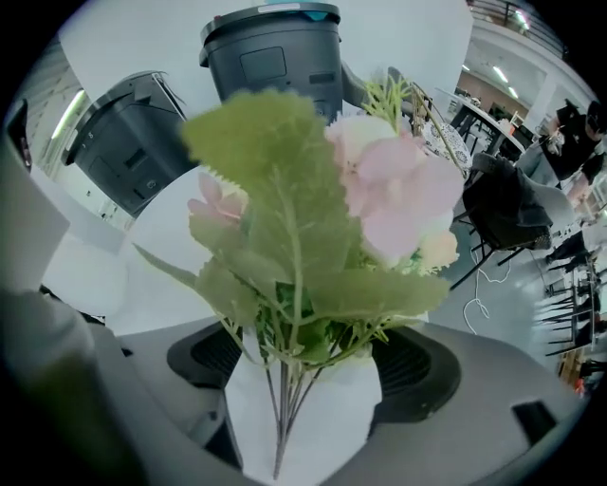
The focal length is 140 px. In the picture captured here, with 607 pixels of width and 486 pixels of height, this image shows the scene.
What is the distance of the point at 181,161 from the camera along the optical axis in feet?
1.841

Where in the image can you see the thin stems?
(285, 399)
